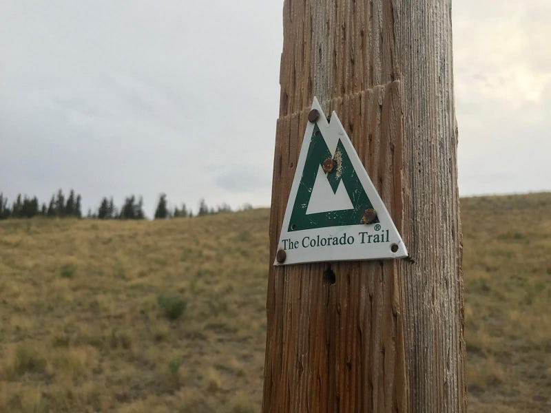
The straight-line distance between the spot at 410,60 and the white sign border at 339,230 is 13 centimeters.
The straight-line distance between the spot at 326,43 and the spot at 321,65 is 2 centimeters.
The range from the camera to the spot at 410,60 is 47 centimeters.
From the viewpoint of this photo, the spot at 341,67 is 51 centimeters away.
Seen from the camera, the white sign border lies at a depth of 47 centimeters.
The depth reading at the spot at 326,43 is 52 centimeters.
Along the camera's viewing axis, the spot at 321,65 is 52 centimeters out.
